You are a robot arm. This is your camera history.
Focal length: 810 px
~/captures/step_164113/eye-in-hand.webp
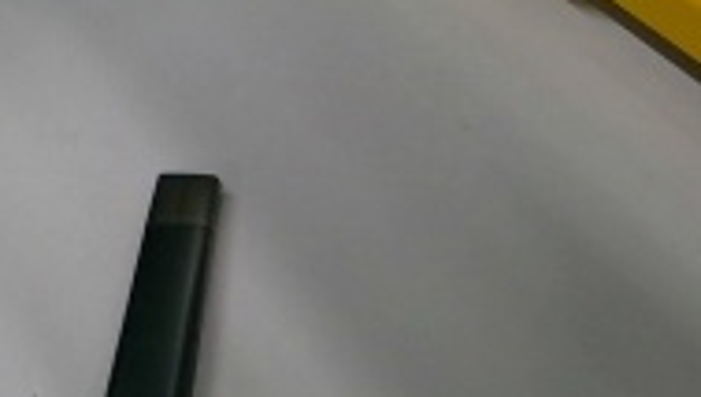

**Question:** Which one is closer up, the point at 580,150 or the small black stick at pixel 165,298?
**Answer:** The small black stick at pixel 165,298

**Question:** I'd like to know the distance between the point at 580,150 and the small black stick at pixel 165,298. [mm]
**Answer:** 112 mm

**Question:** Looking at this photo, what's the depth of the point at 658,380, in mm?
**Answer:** 183 mm

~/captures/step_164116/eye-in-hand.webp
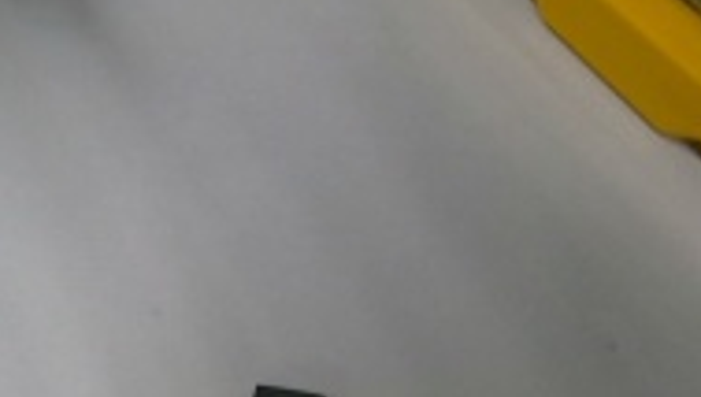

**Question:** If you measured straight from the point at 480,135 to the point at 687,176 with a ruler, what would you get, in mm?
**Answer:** 53 mm

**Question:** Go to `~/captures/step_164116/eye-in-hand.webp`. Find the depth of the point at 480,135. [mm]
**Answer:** 224 mm

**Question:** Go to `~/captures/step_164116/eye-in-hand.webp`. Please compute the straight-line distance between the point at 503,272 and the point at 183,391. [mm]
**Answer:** 81 mm

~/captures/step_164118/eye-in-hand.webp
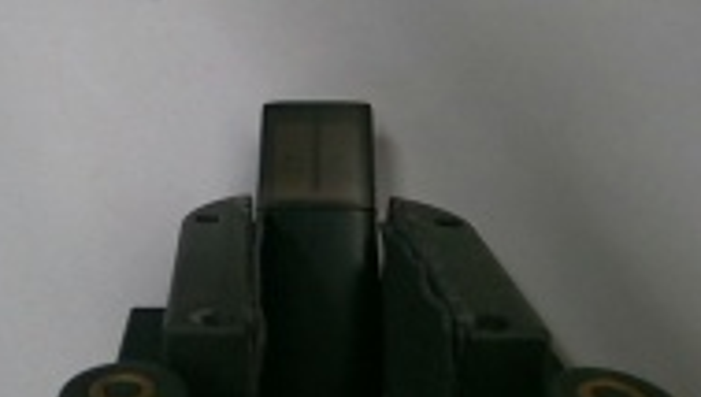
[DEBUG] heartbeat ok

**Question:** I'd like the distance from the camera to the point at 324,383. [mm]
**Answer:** 83 mm

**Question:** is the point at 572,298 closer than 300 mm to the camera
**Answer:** Yes

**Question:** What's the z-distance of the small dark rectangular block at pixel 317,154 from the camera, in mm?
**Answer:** 93 mm

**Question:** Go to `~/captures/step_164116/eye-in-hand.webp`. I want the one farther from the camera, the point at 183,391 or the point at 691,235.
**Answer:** The point at 691,235

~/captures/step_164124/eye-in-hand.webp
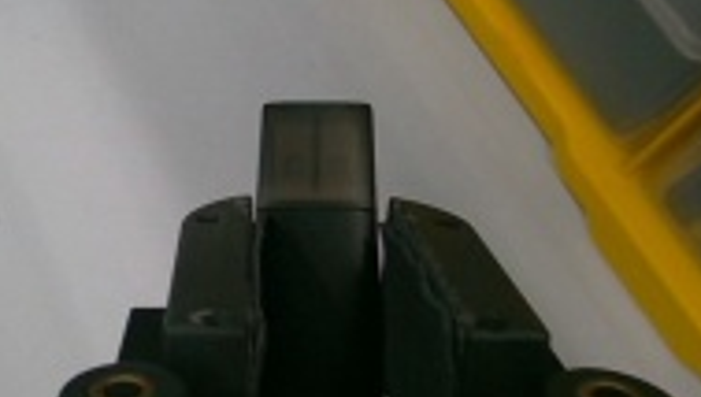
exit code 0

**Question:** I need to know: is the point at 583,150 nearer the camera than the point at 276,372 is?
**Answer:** No

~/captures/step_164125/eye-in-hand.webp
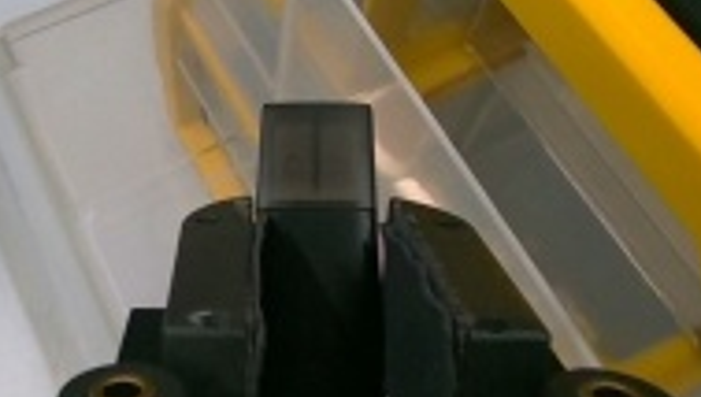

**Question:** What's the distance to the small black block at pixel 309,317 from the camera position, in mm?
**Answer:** 86 mm

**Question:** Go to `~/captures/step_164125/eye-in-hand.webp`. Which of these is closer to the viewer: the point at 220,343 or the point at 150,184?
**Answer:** The point at 220,343

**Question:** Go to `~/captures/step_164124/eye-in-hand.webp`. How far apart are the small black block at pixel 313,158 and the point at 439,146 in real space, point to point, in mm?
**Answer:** 208 mm

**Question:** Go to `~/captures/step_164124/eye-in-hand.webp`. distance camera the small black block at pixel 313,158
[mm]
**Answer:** 92 mm

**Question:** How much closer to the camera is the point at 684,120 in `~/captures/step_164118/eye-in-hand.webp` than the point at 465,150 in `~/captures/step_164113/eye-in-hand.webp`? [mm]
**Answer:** 84 mm

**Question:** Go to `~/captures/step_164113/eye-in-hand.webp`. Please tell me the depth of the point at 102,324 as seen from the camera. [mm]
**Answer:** 185 mm

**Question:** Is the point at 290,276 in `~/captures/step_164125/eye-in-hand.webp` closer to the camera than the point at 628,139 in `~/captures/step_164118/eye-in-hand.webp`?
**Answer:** Yes

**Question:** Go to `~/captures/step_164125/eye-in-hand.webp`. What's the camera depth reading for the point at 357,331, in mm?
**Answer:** 86 mm

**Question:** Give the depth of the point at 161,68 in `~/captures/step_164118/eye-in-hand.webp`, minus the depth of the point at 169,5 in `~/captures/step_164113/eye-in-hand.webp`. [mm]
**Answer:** -119 mm

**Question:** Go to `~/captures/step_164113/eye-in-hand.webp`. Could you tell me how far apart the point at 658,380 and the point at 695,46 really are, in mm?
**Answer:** 90 mm

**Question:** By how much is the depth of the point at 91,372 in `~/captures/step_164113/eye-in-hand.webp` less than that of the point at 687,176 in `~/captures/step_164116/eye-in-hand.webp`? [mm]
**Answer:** 42 mm

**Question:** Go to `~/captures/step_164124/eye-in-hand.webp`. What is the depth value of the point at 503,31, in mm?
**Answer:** 289 mm

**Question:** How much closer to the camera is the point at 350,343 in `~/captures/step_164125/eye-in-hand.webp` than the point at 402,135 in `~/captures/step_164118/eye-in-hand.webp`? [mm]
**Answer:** 40 mm

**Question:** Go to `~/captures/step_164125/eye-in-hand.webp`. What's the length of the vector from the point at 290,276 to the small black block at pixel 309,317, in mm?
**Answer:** 5 mm

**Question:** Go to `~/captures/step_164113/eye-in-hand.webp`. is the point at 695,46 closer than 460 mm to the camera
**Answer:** Yes

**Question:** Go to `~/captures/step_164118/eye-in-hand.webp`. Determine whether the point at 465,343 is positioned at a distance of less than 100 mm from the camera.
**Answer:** Yes

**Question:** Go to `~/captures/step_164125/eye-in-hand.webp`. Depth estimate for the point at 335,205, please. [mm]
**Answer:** 89 mm

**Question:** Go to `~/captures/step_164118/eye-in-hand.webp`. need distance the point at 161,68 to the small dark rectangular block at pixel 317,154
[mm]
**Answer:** 45 mm

